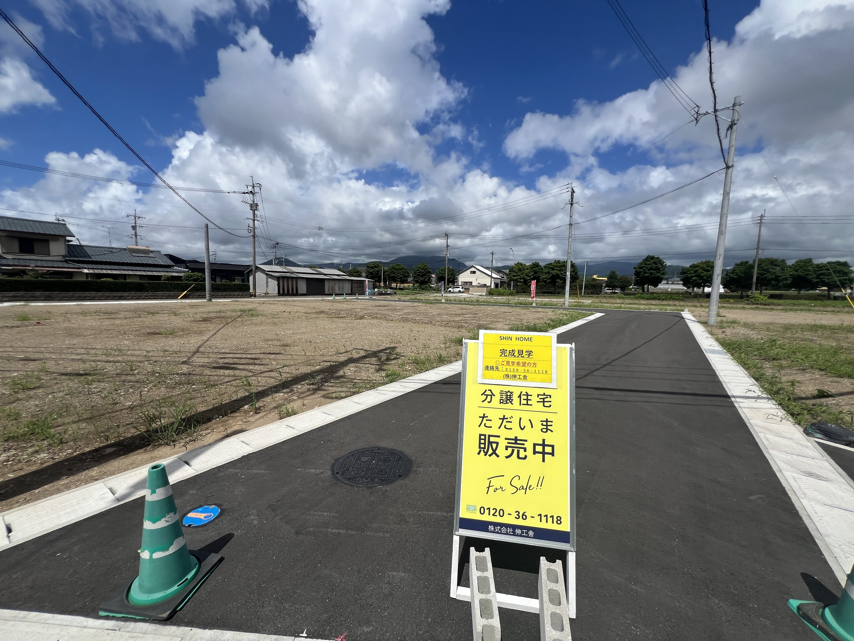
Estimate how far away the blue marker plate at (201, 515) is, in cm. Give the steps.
Endpoints: (182, 522), (220, 509)
Actual size ≈ 33.8 cm
Apparent size = √((220 - 182)² + (522 - 509)²) = 40 px
Focal length ≈ 350 px
Depth = focal length × actual size / apparent size = 350 × 33.8 / 40 = 295.7 cm
